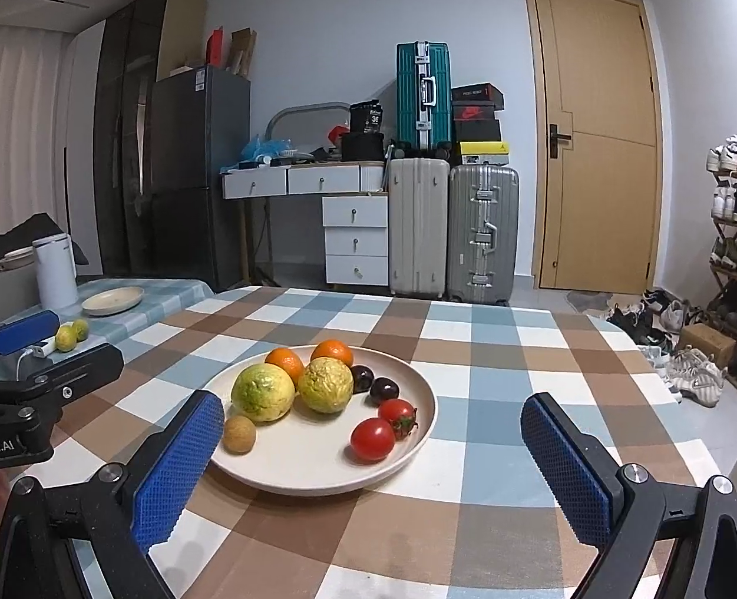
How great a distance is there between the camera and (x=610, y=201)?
1933 mm

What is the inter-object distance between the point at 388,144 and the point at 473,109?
506 mm

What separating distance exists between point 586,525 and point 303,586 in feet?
0.508

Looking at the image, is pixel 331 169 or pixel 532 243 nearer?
pixel 331 169

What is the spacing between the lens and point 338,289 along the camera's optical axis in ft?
6.787

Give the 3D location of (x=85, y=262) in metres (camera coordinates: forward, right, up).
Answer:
(1.425, -1.455, 0.183)

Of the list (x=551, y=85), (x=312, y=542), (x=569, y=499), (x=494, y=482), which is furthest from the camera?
(x=551, y=85)

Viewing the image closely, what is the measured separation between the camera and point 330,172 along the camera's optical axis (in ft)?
5.901

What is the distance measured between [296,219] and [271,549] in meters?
2.336

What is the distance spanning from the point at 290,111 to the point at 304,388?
7.638 feet

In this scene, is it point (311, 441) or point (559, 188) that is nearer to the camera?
point (311, 441)

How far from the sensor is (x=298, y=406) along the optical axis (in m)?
0.303

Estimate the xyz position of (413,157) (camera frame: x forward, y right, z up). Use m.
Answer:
(1.745, 0.229, 0.728)

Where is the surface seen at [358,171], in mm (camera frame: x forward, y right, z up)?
(1782, -52, 662)

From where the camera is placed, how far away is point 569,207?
6.627 feet

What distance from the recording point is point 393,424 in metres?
0.252

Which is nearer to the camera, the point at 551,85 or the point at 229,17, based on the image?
the point at 551,85

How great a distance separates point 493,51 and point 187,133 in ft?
6.510

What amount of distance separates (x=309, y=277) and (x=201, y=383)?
1.994 meters

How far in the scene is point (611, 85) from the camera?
1.666 metres

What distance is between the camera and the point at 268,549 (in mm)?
166

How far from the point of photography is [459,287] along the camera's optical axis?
1.819m

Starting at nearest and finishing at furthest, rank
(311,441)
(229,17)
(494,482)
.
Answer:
(494,482)
(311,441)
(229,17)
